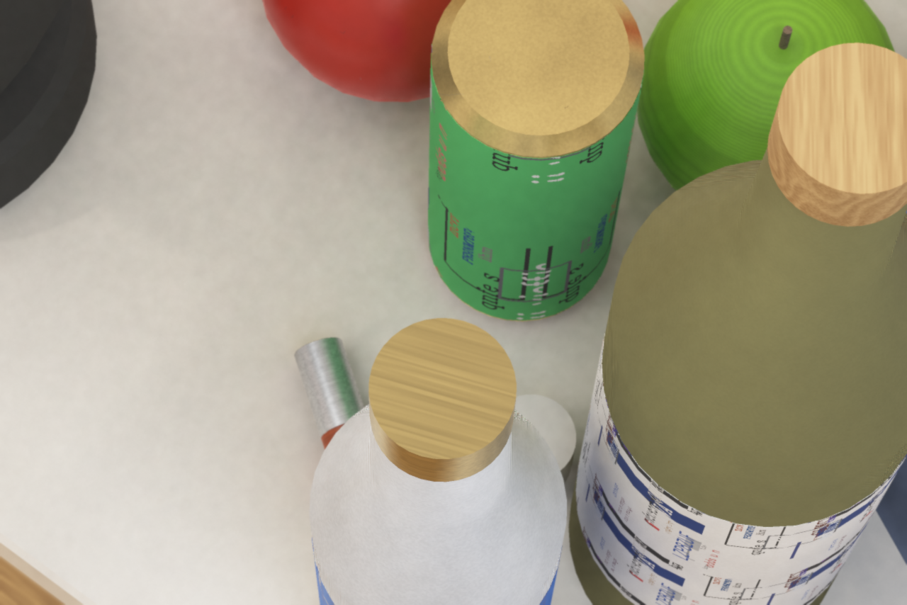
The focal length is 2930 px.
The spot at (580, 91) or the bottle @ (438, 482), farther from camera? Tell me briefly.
The spot at (580, 91), by depth.

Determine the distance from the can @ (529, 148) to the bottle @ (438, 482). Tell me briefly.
Estimated: 135mm.

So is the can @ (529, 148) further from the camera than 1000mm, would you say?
No.

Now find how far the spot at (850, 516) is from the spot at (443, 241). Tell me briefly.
Around 174mm, point to point.

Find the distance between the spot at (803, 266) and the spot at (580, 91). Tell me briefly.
About 159mm.

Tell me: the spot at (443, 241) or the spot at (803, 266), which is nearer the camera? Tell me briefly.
The spot at (803, 266) is nearer.

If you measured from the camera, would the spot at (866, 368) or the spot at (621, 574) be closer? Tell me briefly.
The spot at (866, 368) sits closer.

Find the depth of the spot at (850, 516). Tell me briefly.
I'd estimate 683mm.

